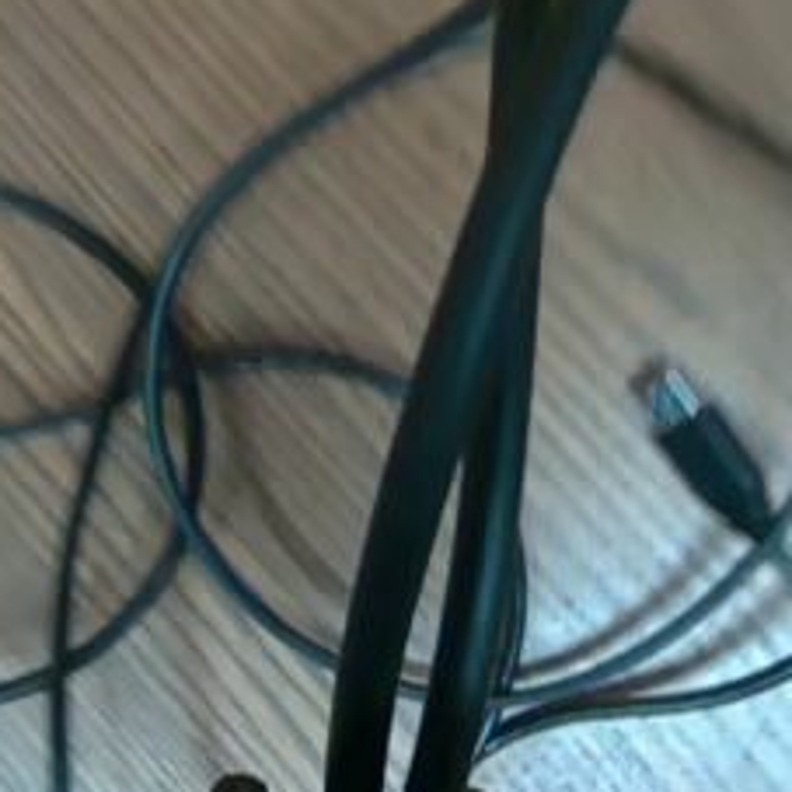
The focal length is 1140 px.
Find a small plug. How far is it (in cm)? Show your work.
Pixel: (696, 434)
Endpoints: (649, 369), (762, 528)
Apparent size = √((762 - 649)² + (528 - 369)²) = 195 px
Physical size ≈ 4.8 cm
Depth = focal length · physical size / apparent size = 1140 · 4.8 / 195 = 28.1 cm
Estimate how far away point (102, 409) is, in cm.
28.5
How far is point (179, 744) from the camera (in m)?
0.28
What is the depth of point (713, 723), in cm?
28.0
